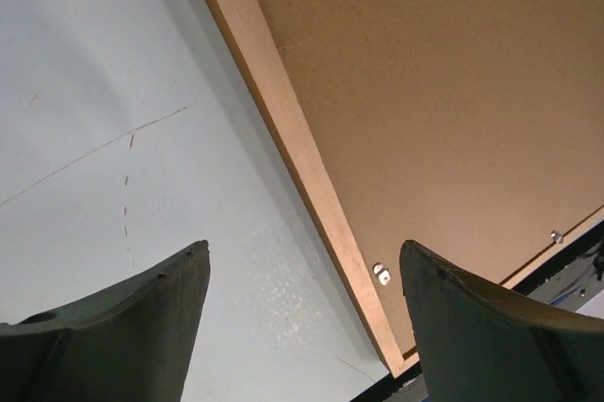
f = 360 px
Along the gripper's pointing direction, the brown backing board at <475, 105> lies ahead of the fingertips by 4.5 in.
With respect to the gripper tips, the lateral displacement of the brown backing board is 4.3 in to the right.
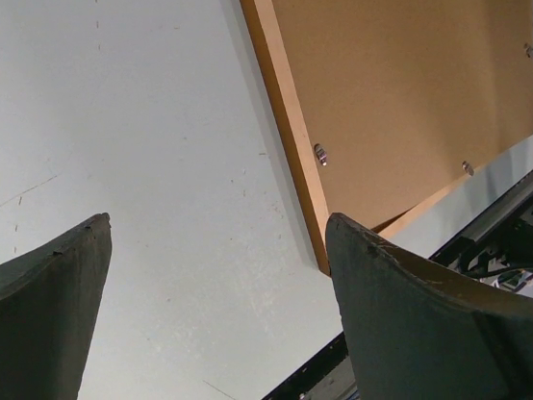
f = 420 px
Along the gripper's pointing direction, the brown backing board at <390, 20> lies ahead of the fingertips by 10.8 in.
With respect to the gripper tips, the lateral displacement of the brown backing board is 6.3 in to the right.
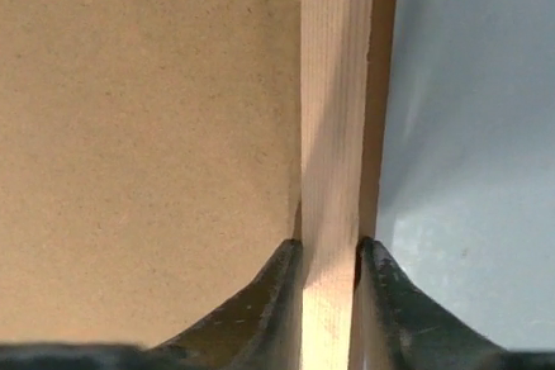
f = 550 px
Along the gripper's pointing direction, the brown backing board at <48, 153> lies ahead of the fingertips by 1.4 in.
With respect to the gripper tips, the lateral displacement of the brown backing board at <48, 153> is 3.6 in to the left.
